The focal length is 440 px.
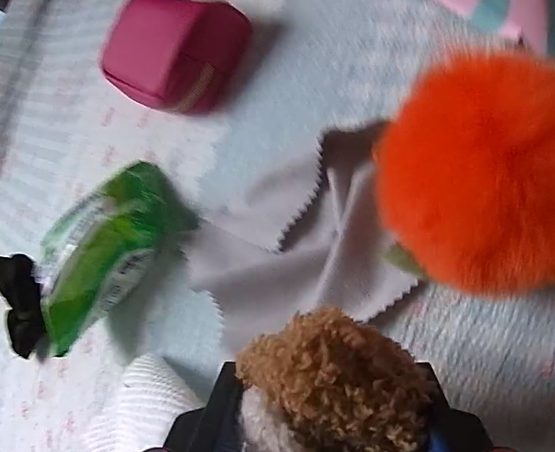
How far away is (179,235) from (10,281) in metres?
0.160

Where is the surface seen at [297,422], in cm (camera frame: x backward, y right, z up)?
(-9.1, 0.4, -4.3)

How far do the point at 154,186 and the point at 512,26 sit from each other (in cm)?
19.4

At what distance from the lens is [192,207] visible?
23.1 cm

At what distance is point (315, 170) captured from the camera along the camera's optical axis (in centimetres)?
18.5

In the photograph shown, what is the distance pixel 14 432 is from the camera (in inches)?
11.87

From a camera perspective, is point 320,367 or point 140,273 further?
point 140,273

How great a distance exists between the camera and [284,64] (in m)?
0.219

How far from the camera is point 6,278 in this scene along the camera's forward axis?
11.06 inches

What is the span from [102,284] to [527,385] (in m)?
0.205

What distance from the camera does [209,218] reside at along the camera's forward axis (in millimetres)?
212

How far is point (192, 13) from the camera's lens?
21.2 centimetres

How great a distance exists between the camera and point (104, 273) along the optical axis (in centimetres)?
22.0

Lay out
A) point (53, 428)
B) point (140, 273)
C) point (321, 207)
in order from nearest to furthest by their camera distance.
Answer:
1. point (321, 207)
2. point (140, 273)
3. point (53, 428)

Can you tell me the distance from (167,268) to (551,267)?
18.7 centimetres

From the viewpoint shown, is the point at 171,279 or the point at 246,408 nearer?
the point at 246,408

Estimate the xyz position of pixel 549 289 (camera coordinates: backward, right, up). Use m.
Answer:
(-0.125, 0.090, -0.020)

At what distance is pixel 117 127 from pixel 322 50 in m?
0.160

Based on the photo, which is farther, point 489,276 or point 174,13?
point 174,13

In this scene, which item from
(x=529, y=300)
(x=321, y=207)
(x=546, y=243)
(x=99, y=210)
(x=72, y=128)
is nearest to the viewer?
(x=546, y=243)

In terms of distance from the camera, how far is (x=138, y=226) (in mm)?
209

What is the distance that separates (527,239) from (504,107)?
32 millimetres

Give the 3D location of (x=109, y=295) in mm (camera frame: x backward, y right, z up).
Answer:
(-231, -94, -37)
